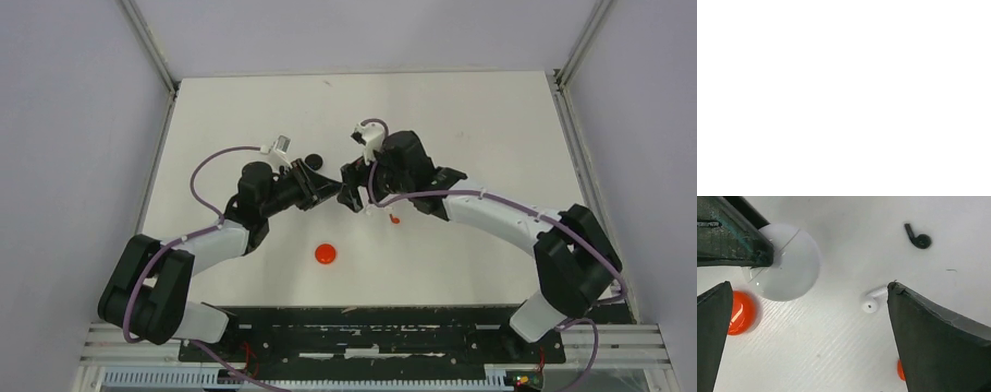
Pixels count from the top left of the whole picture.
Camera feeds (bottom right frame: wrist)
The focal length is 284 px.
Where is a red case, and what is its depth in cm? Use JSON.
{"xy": [741, 313], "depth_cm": 30.8}
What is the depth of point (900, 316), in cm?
12.9
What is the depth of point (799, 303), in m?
0.309
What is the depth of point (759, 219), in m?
0.181
